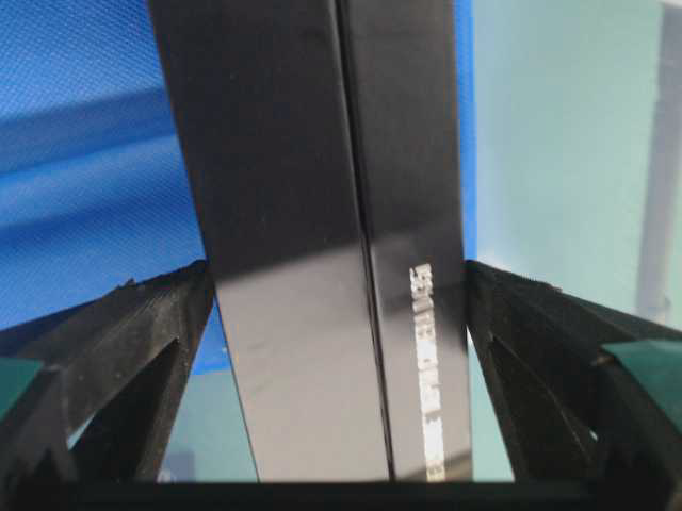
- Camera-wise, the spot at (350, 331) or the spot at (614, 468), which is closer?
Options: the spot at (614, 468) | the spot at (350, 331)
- the spot at (614, 468)
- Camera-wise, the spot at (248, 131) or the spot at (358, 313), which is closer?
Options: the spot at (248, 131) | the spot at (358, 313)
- the spot at (248, 131)
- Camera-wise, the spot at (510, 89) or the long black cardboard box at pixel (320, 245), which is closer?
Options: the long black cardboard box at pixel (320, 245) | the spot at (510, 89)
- the long black cardboard box at pixel (320, 245)
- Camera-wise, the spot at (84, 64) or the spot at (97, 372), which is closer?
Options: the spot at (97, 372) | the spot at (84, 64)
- the spot at (97, 372)
